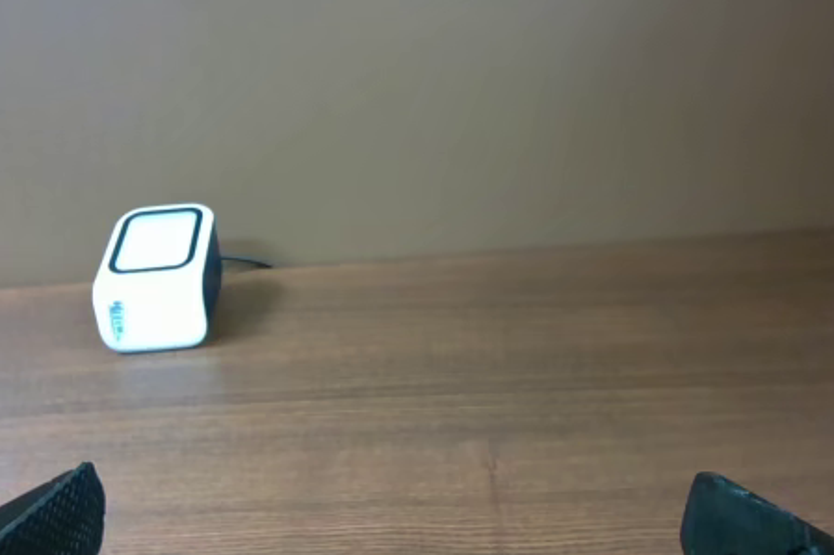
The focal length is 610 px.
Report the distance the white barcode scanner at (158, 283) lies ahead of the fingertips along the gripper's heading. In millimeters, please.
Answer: 372 mm
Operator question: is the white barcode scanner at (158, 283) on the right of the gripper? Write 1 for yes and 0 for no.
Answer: 0
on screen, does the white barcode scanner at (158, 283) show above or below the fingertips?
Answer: above
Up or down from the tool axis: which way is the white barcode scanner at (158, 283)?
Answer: down
